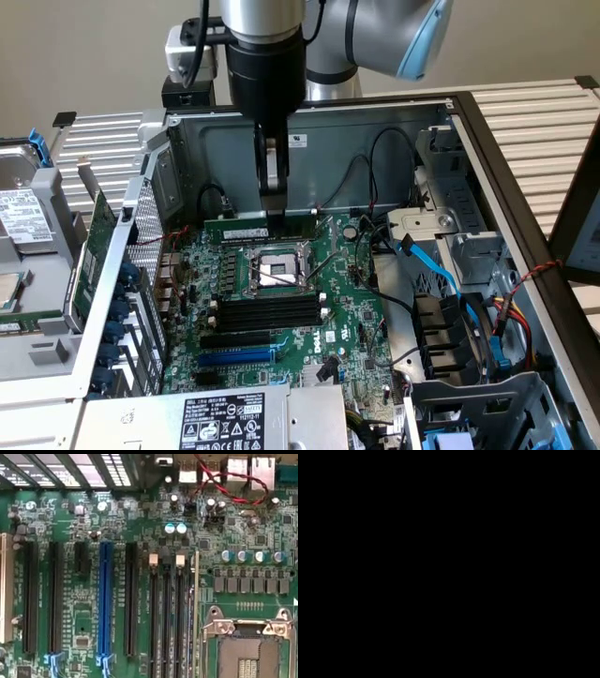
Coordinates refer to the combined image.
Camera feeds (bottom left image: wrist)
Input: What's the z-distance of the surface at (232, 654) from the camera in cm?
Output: about 26.2 cm
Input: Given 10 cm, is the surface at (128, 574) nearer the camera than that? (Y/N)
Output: N
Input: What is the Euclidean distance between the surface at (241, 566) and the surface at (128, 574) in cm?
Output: about 9.1 cm
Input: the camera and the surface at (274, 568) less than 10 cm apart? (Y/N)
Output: N
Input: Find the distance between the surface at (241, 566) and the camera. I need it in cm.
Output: about 26.9 cm
